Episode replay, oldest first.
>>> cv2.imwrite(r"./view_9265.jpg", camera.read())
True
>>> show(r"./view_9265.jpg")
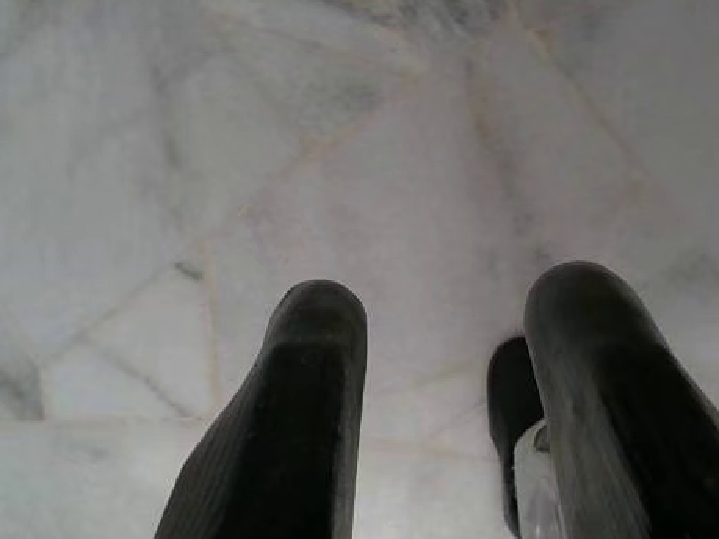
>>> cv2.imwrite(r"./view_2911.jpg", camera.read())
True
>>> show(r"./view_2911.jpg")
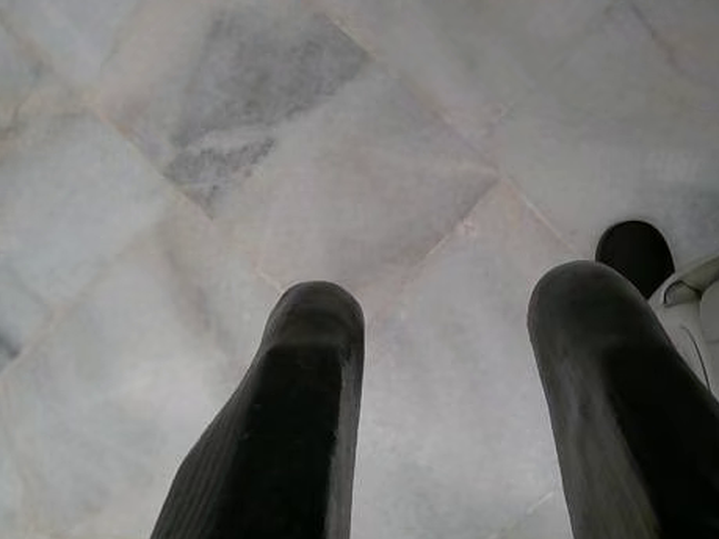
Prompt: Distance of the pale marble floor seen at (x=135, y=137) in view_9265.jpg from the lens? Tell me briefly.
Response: 68.3cm or so.

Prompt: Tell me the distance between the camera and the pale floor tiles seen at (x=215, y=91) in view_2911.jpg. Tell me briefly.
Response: 68.2cm.

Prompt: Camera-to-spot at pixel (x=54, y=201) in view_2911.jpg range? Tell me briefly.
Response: Somewhere near 75.4cm.

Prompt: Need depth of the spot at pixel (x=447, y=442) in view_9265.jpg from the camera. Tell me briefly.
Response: That's 61.3cm.

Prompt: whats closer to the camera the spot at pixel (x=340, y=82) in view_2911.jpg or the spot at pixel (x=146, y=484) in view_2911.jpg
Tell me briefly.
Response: That would be the spot at pixel (x=340, y=82) in view_2911.jpg.

